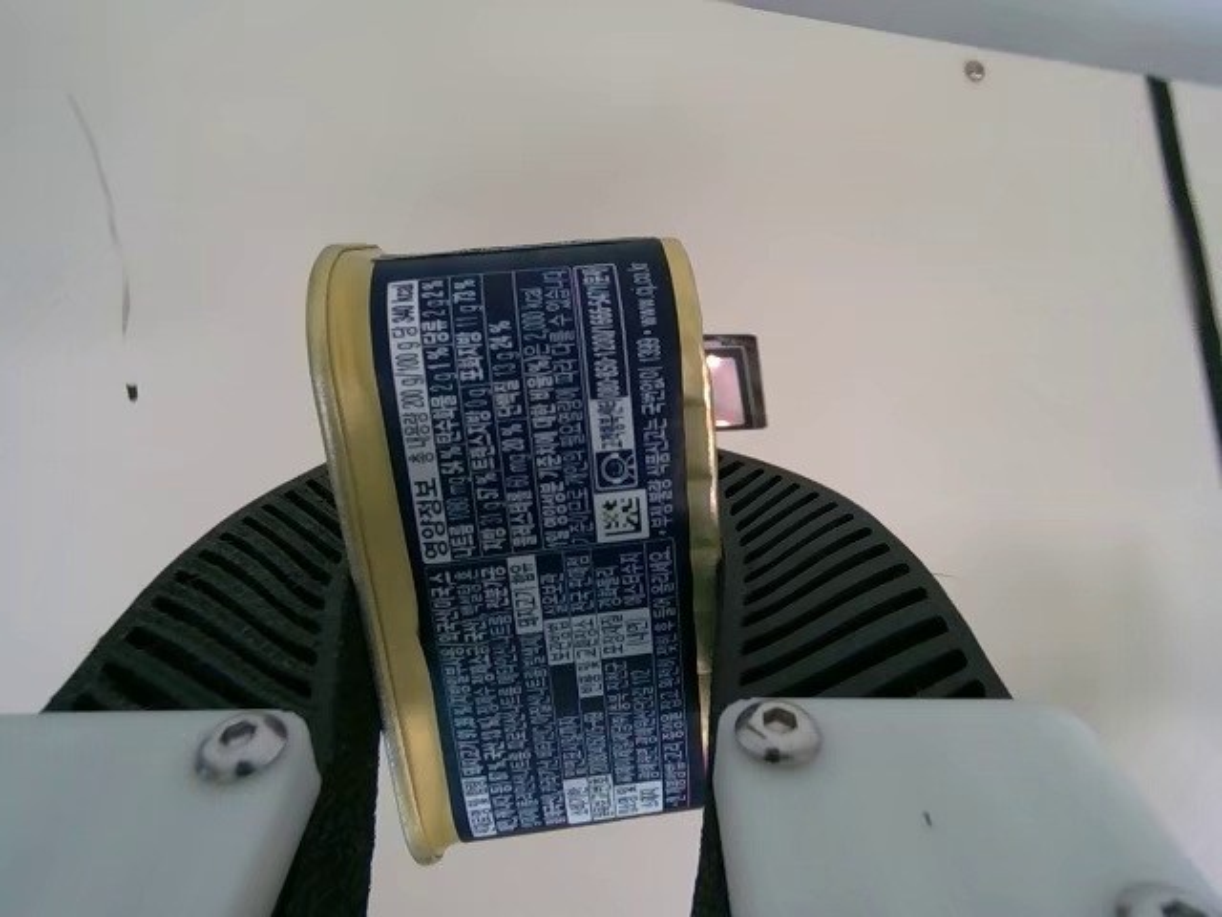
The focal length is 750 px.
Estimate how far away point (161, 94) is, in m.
0.321
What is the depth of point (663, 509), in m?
0.098
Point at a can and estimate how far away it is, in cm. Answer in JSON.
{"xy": [516, 415], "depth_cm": 9.3}
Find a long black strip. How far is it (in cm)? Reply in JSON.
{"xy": [1159, 94], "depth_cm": 54.5}
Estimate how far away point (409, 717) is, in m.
0.100
